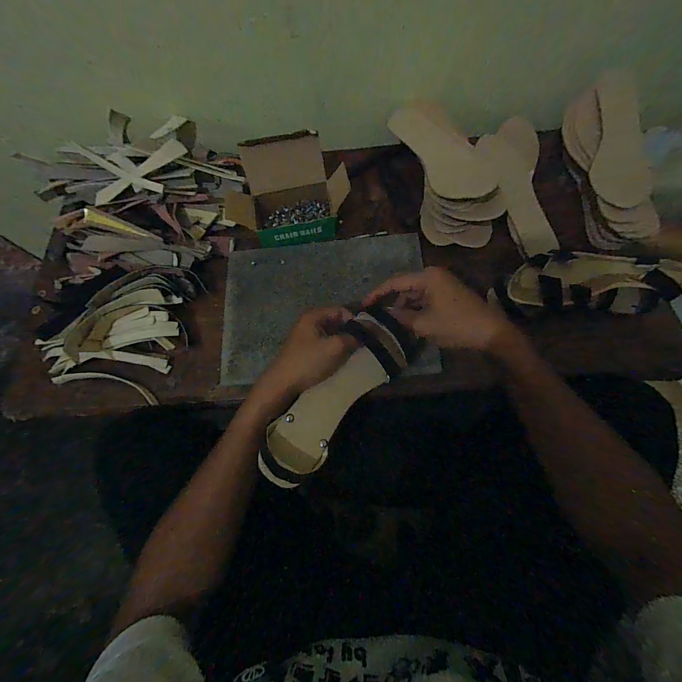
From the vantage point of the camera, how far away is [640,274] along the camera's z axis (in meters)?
0.40

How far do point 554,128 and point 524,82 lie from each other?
84 mm

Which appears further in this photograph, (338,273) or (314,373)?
(338,273)

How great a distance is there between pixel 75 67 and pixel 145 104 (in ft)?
0.28

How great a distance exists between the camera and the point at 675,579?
0.24 meters

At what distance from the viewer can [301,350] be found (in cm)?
32.9

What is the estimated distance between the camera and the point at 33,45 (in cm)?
42.2

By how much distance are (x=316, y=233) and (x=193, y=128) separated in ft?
0.95

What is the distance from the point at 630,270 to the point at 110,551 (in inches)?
26.92

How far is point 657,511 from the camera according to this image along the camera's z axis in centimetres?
26.0

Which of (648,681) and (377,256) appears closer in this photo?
(648,681)

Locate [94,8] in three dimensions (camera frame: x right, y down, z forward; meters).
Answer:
(-0.331, -0.447, 0.428)

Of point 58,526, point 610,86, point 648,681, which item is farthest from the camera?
point 610,86

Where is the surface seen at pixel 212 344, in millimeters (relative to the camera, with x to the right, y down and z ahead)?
(-192, 5, 474)

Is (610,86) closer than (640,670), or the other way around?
(640,670)

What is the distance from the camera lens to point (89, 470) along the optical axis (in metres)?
0.36

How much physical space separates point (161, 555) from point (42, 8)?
0.67 metres

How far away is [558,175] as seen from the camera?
51.4cm

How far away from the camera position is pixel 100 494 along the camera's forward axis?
1.163ft

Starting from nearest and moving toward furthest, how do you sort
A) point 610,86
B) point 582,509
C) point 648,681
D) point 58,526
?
point 648,681 < point 582,509 < point 58,526 < point 610,86

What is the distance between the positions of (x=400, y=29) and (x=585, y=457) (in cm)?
61.8

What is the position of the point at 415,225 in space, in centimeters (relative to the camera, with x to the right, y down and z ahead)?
(11.4, -17.8, 49.0)

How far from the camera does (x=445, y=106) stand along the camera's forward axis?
0.53 m
